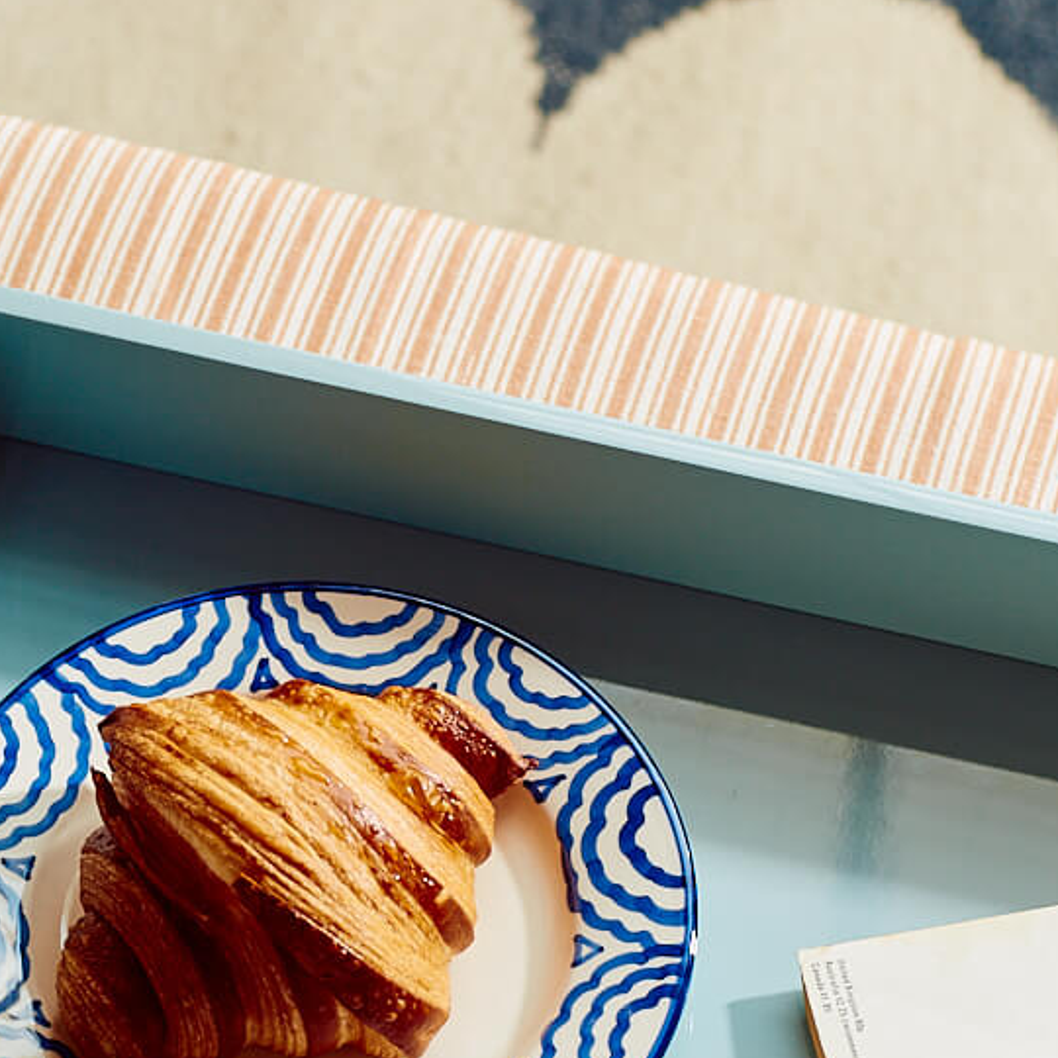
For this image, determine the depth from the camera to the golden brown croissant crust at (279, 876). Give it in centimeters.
104.0 centimeters
